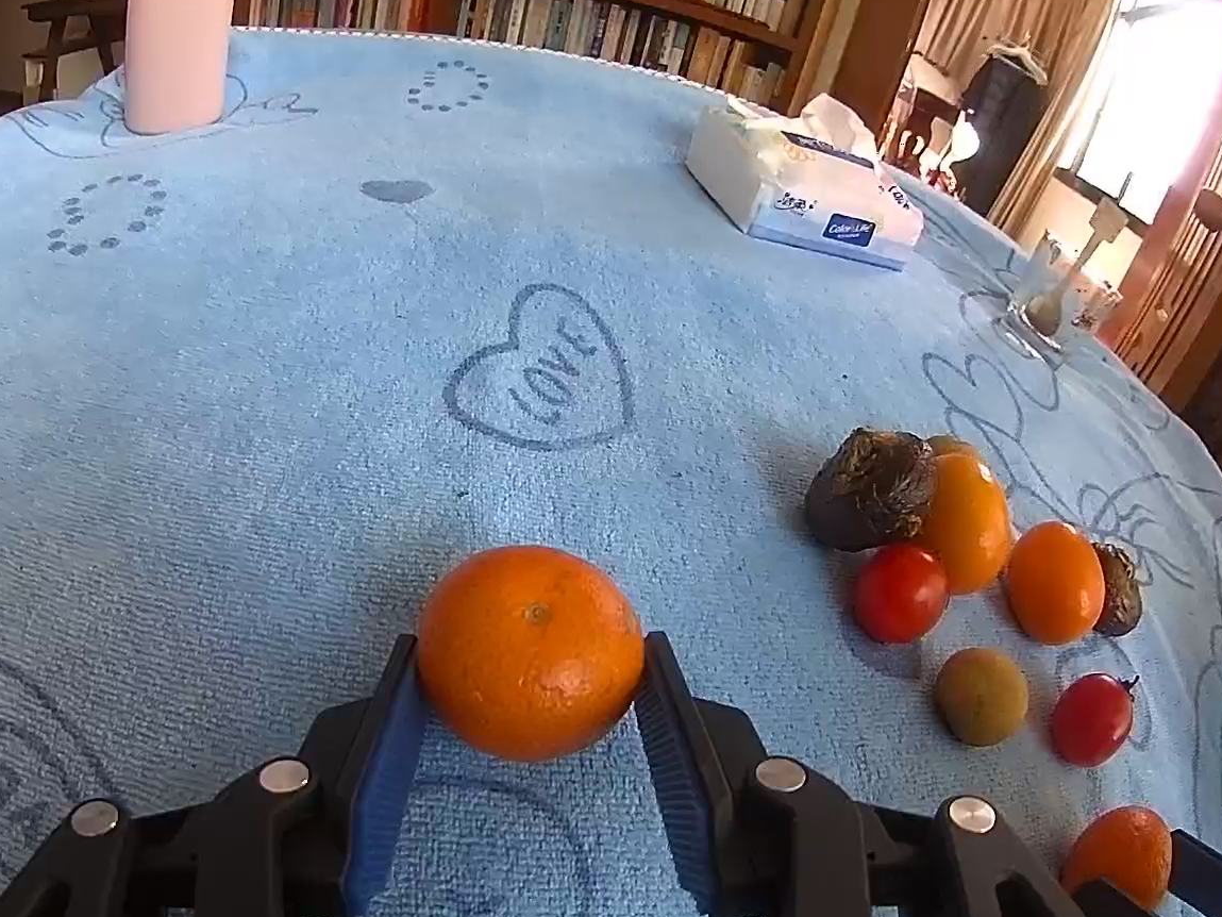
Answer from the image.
1. Set the gripper width for the orange at x=529, y=638: how wide is it (centimetres)? A rough figure will do.
4
2. Guess how far the tissue box at x=771, y=201 is from the lens. Give it in centimetres. A rough figure will do.
29
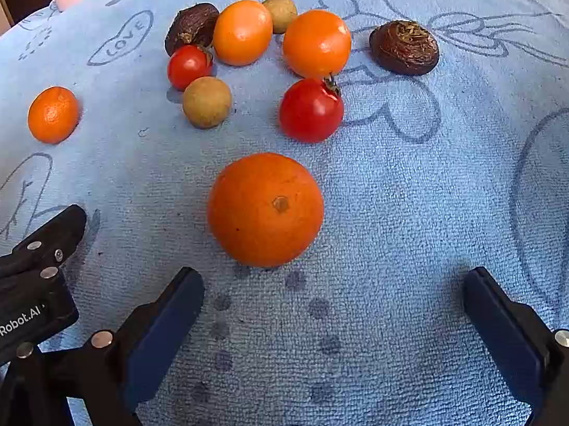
3. Set the gripper width for the large orange at x=265, y=208: how wide is it (centimetres)? A rough figure will do.
4
4. Guess how far the big orange at x=245, y=25 is from the lens. Give it in centimetres. A rough figure will do.
16
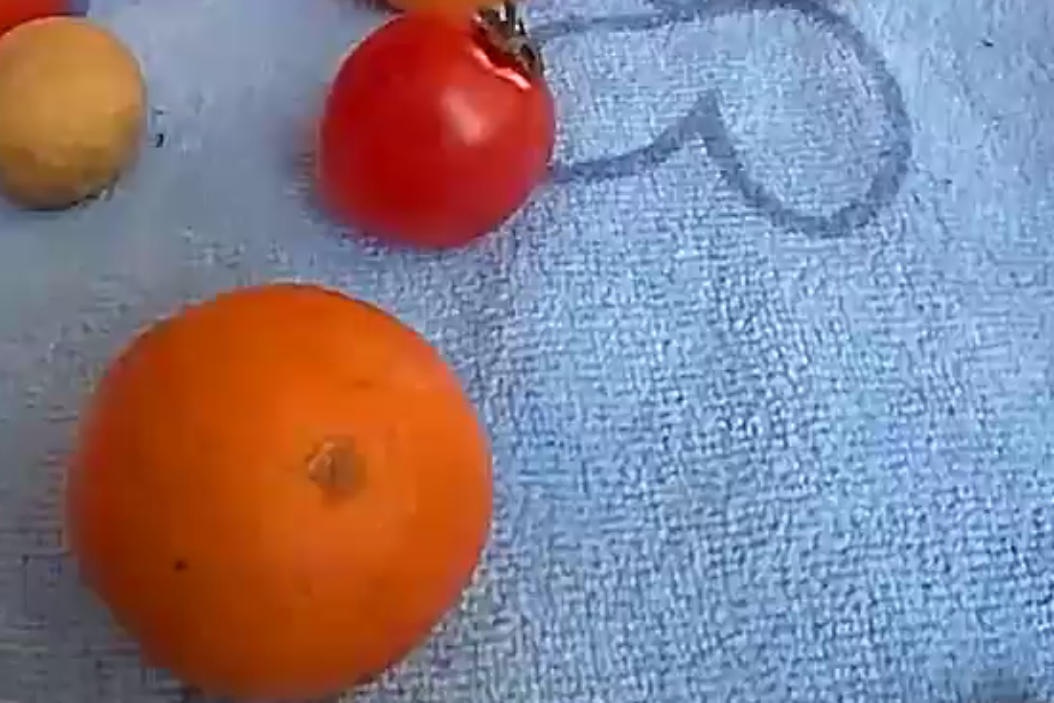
5. Set the gripper width for the big orange at x=276, y=462: how wide is it (centimetres)? A rough figure will do.
4
6. Guess how far the big orange at x=276, y=462 is from the lens. Give it in centimetres. A rough figure will do.
9
